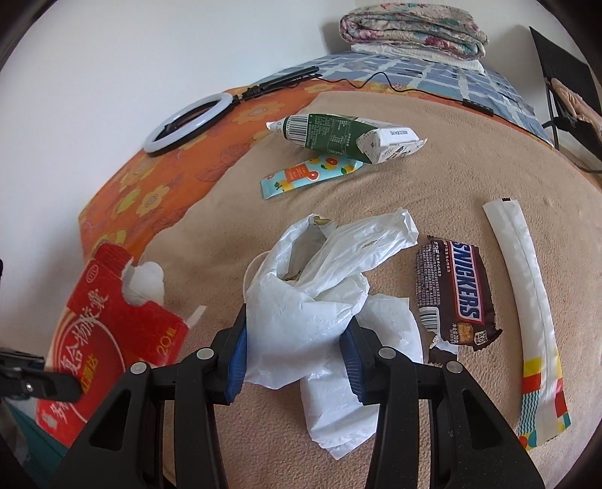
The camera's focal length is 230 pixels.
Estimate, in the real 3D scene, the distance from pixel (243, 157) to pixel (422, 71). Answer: 29.4 inches.
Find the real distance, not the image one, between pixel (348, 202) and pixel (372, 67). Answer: 28.9 inches.
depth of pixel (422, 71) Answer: 20.6 inches.
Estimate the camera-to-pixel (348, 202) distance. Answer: 7.3 inches.
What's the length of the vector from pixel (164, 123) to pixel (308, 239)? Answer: 25.0 inches.
